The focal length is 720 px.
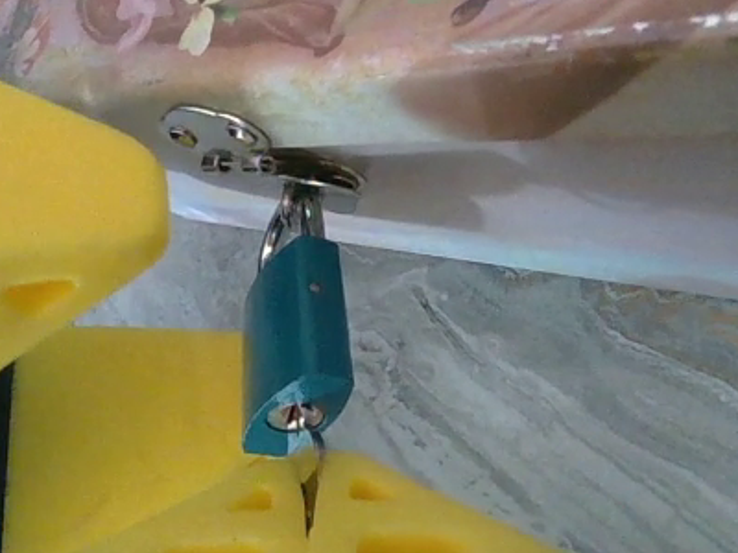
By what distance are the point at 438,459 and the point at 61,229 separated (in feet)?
0.356

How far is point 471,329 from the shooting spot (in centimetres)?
15.9

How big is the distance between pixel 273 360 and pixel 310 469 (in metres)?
0.015

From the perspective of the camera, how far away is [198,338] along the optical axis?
0.124m

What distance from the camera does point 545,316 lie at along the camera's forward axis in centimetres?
15.0

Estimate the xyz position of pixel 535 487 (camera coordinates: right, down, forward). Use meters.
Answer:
(0.031, 0.039, 0.141)

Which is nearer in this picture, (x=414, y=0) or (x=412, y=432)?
(x=414, y=0)

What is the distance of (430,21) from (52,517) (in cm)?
9.7

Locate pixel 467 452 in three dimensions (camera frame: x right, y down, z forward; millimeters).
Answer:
(20, 36, 151)

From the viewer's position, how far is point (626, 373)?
0.451 feet

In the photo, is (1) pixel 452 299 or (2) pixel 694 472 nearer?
(2) pixel 694 472

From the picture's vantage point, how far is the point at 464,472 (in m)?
0.150

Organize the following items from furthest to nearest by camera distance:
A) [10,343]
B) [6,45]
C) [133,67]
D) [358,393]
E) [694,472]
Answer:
[358,393] → [6,45] → [694,472] → [133,67] → [10,343]

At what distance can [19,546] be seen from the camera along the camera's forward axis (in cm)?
11.3

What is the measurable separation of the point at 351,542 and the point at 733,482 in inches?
3.09

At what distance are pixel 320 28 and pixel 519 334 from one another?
9.0cm

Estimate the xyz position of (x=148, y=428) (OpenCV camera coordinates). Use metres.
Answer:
(-0.037, 0.025, 0.118)

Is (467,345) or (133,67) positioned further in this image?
(467,345)

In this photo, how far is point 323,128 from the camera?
3.46 inches

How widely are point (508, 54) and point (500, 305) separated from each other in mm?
98

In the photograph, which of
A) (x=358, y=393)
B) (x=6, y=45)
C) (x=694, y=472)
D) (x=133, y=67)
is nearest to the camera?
(x=133, y=67)

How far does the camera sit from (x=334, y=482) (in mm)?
85

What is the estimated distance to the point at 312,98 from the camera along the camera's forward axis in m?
0.082
